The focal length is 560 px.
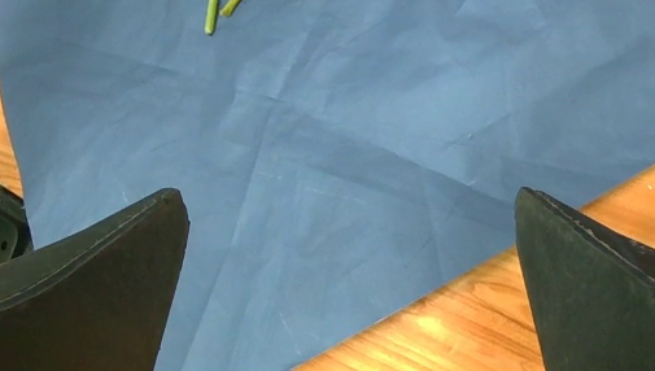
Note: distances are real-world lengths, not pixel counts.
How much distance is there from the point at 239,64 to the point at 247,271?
0.115m

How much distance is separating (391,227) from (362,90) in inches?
2.75

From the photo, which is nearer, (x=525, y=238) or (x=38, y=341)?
(x=38, y=341)

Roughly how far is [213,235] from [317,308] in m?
0.072

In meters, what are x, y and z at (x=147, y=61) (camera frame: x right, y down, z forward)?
(-0.111, -0.077, 0.343)

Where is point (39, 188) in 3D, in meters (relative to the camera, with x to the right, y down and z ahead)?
(-0.177, 0.001, 0.350)

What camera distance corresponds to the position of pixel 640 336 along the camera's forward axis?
85mm

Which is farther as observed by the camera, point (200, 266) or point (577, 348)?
point (200, 266)

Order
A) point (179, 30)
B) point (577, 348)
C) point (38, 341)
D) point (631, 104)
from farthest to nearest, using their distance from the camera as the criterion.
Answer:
point (179, 30)
point (631, 104)
point (577, 348)
point (38, 341)

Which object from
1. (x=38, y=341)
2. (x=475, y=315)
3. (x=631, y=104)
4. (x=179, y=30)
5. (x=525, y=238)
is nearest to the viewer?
(x=38, y=341)

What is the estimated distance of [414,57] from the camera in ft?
0.859

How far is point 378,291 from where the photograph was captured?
252 mm

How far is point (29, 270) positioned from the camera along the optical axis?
94mm

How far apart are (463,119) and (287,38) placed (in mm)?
110

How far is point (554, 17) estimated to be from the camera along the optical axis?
9.08 inches

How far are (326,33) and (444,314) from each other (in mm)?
151

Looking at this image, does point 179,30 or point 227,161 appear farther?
point 179,30

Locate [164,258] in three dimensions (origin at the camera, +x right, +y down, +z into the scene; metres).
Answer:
(-0.039, 0.017, 0.138)

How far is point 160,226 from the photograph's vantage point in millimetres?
134

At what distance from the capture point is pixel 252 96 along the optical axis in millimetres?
305

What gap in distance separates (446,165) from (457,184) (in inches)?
0.40

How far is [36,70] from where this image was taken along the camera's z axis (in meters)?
0.375

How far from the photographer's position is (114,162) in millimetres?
336
